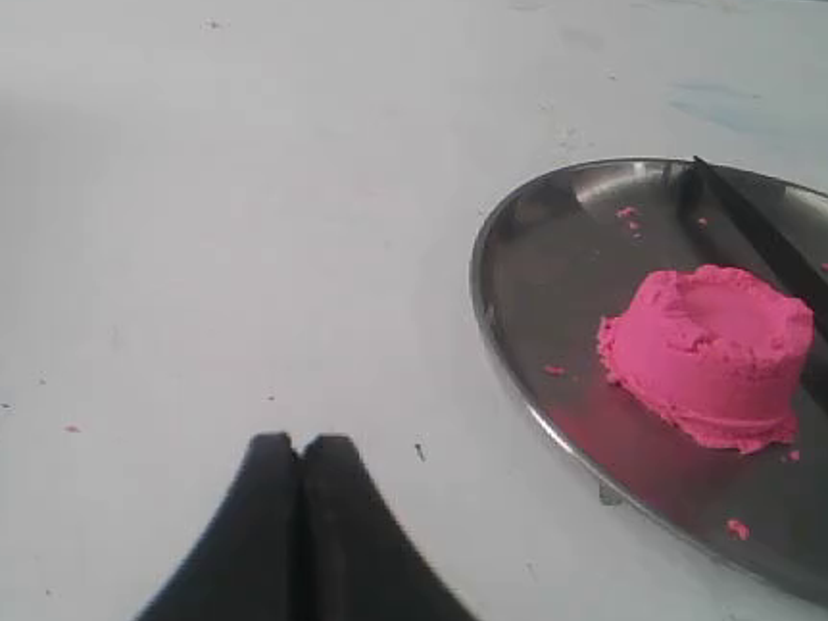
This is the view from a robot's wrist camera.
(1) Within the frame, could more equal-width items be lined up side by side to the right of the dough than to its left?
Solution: No.
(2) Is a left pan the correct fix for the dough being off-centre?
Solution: No.
